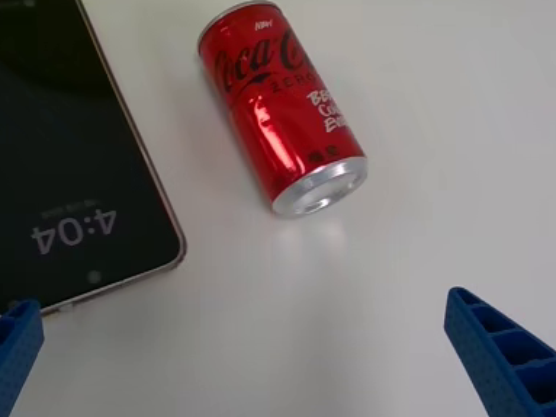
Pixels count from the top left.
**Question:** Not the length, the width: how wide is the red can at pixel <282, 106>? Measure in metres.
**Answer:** Approximately 0.053 m

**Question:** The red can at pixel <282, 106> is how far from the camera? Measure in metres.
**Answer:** Approximately 0.272 m

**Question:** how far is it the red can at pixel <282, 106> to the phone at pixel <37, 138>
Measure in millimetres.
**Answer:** Approximately 111 mm

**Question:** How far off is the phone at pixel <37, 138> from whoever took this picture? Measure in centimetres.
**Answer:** Approximately 23.8 cm

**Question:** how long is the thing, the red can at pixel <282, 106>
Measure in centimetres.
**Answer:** Approximately 11.2 cm

